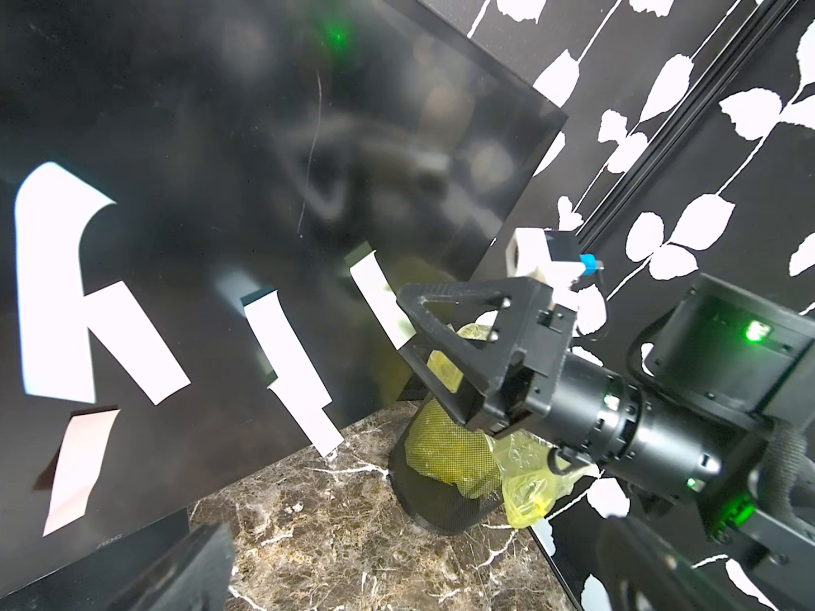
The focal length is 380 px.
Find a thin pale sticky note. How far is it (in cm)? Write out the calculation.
Position in the image: (87, 434)
Opposite edges: (56, 464), (97, 477)
Size in the image = √((97 − 56)² + (477 − 464)²) = 43 px
Real size ≈ 2.2 cm
Distance = focal length × real size / size in the image = 380 × 2.2 / 43 = 19.4 cm
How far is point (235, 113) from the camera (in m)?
0.141
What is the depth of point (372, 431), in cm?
71.6
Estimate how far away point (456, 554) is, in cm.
61.7
